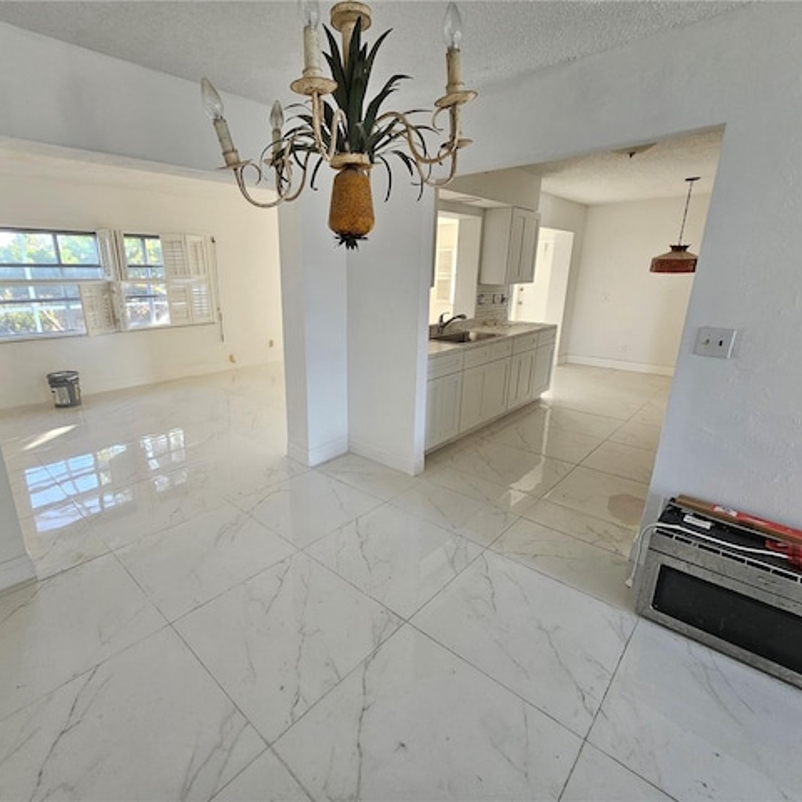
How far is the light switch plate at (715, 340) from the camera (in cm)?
185.4
